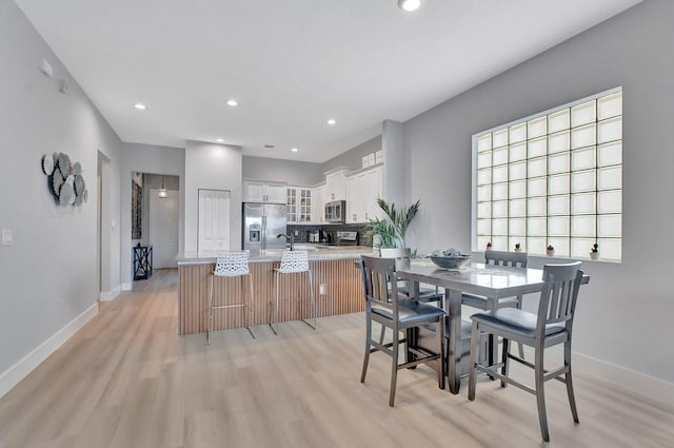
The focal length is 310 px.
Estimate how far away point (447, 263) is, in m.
2.436
